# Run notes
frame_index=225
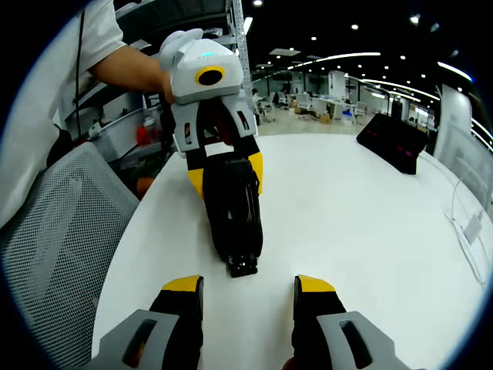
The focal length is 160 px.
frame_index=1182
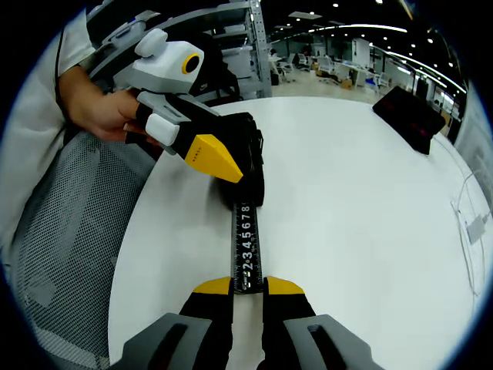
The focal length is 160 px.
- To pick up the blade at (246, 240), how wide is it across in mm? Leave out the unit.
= 21
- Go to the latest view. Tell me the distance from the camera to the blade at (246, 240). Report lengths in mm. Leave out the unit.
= 133
